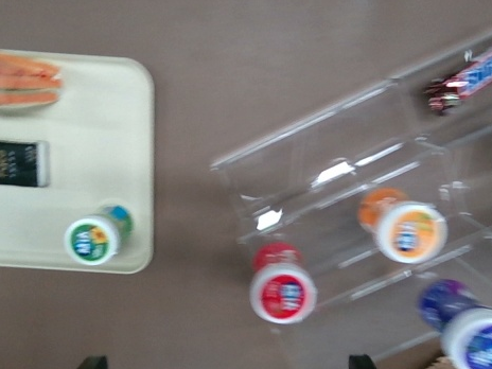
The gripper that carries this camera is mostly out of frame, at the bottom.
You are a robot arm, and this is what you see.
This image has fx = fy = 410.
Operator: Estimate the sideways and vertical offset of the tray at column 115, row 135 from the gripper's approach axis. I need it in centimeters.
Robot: To center the tray at column 115, row 135 on the tool axis, the gripper moves 16.7 cm to the left and 11.1 cm up.
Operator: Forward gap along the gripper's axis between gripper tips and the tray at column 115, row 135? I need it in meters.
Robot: Approx. 0.360 m.
